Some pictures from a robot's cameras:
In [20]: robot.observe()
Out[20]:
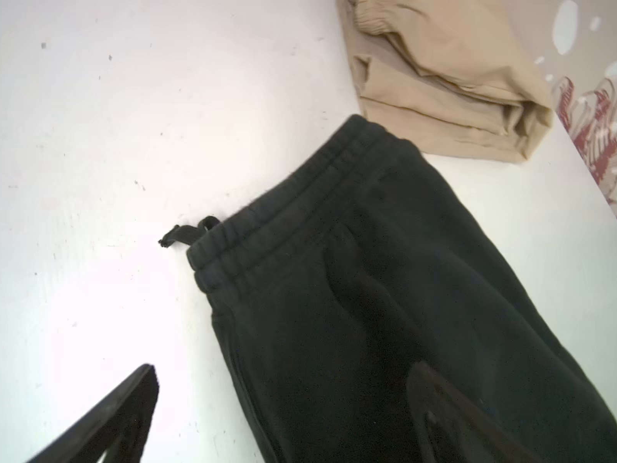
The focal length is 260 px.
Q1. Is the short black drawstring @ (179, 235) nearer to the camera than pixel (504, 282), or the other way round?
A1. When pixel (504, 282) and the short black drawstring @ (179, 235) are compared by distance to the camera, the closer is the short black drawstring @ (179, 235).

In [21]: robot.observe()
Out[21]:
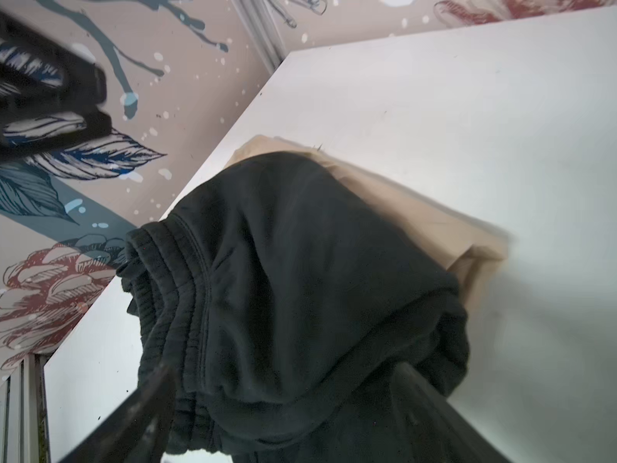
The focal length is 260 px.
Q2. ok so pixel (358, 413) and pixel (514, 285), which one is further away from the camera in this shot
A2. Out of pixel (358, 413) and pixel (514, 285), the one further from the camera is pixel (514, 285).

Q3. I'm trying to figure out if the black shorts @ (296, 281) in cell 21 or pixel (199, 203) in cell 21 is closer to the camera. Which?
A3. Comparing the black shorts @ (296, 281) in cell 21 and pixel (199, 203) in cell 21, the smaller distance from the camera belongs to the black shorts @ (296, 281) in cell 21.

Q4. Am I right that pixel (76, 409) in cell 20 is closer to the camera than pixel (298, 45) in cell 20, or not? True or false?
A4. True

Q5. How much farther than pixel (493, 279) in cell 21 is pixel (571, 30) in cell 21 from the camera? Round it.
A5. The additional distance from the camera to pixel (571, 30) in cell 21, beyond pixel (493, 279) in cell 21, is 0.08m.

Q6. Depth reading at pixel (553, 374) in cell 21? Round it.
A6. By my estimate, pixel (553, 374) in cell 21 is 0.17m from the camera.

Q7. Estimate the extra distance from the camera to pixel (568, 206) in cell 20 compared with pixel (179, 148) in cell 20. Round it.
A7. Along the depth axis, pixel (568, 206) in cell 20 lies beyond pixel (179, 148) in cell 20 by 0.18m.

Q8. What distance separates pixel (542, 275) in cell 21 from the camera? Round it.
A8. Pixel (542, 275) in cell 21 appears at a camera distance of 0.20m.

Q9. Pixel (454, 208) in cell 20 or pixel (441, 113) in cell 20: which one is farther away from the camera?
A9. Between pixel (454, 208) in cell 20 and pixel (441, 113) in cell 20, the object deeper in the scene is pixel (441, 113) in cell 20.

